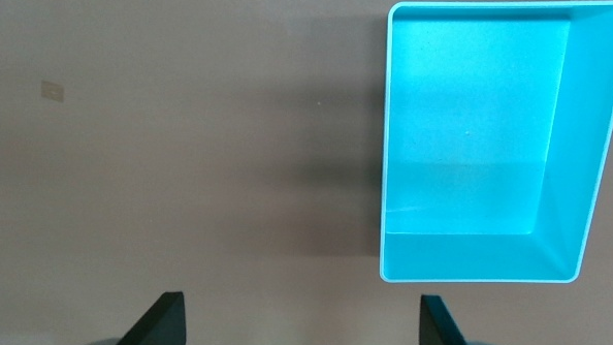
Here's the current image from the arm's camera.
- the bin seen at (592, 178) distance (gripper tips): 41.0 cm
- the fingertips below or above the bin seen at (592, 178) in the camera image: below
